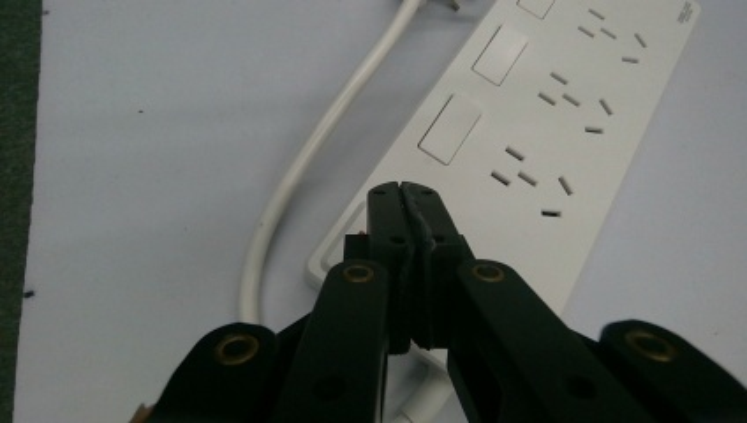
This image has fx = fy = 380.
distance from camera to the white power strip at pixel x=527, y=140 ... 15.4 cm
